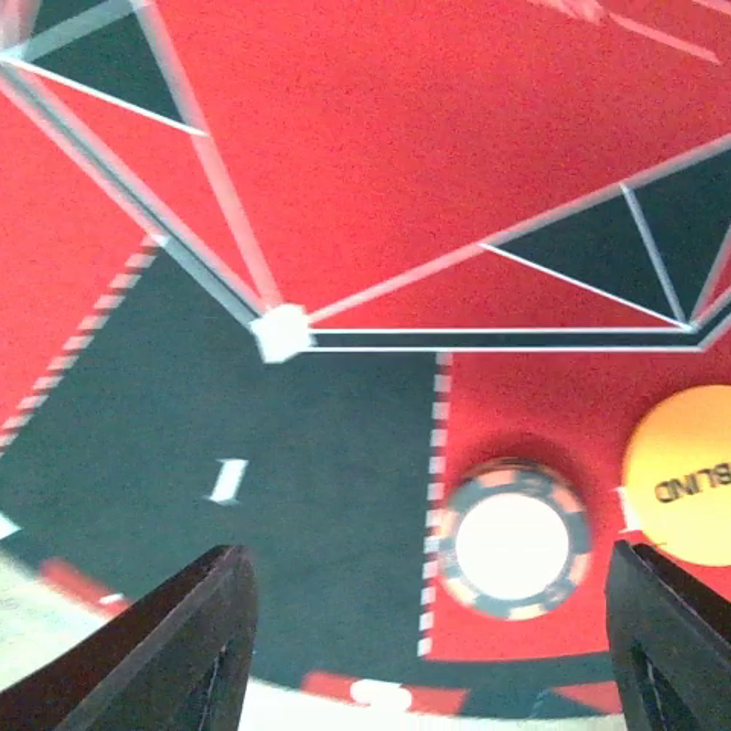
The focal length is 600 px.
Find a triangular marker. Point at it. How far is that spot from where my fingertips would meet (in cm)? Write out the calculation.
Where the fingertips would meet: at (430, 580), depth: about 9.5 cm
Triangular marker: at (489, 290), depth: about 16.2 cm
Ahead = object depth - fingertip depth = 16.2 - 9.5 = 6.7 cm
Right of the fingertips: about 1.7 cm
Down from the fingertips: about -5.5 cm
Distance = sqrt(ahead^2 + right^2 + down^2) = sqrt(6.7^2 + 1.7^2 + (-5.5)^2) = 8.8 cm
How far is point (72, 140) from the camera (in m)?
0.17
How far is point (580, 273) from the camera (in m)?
0.16
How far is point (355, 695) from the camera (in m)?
0.17
